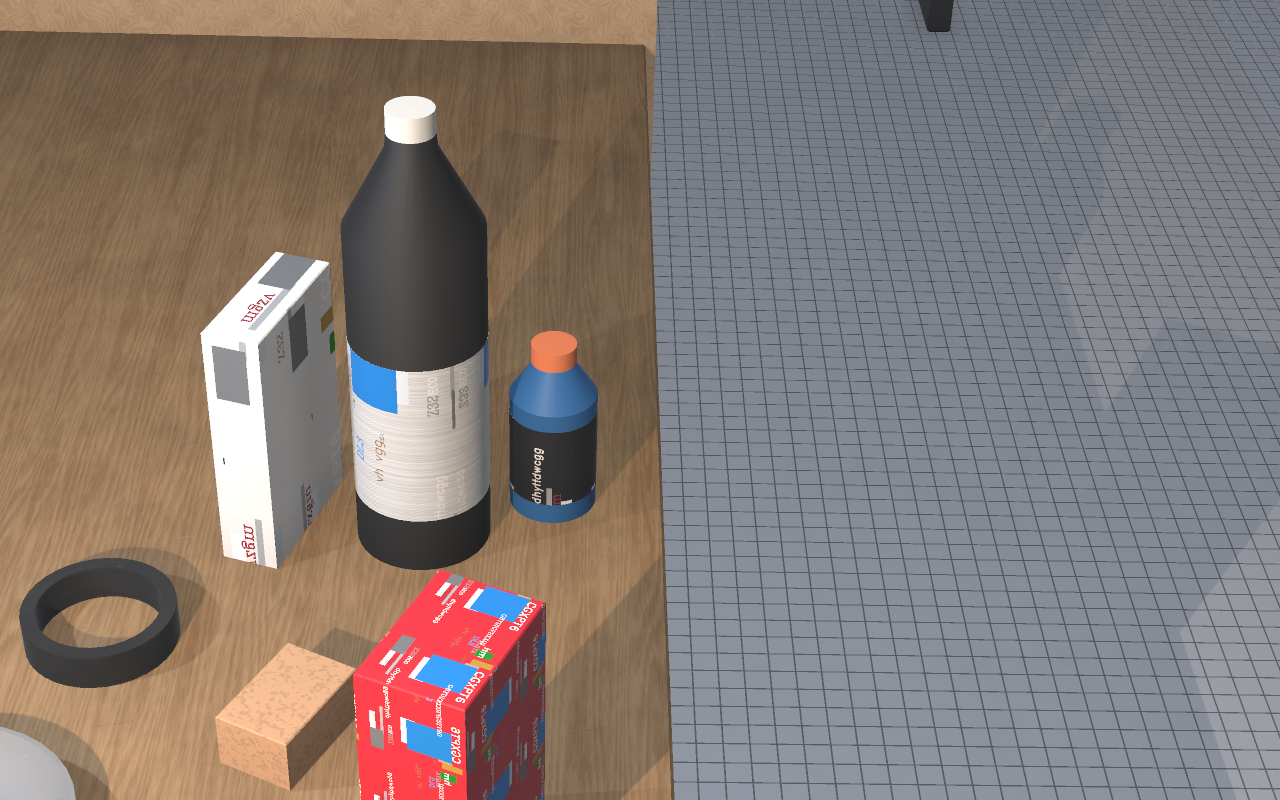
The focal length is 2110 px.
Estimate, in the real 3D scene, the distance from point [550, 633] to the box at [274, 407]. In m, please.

0.22

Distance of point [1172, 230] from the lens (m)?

3.02

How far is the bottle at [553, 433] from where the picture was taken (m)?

1.37

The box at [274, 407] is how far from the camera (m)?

1.31

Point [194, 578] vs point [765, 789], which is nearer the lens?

point [194, 578]

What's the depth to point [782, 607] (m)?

2.31

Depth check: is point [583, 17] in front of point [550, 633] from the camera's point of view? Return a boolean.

False

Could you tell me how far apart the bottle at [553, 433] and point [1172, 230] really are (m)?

1.86

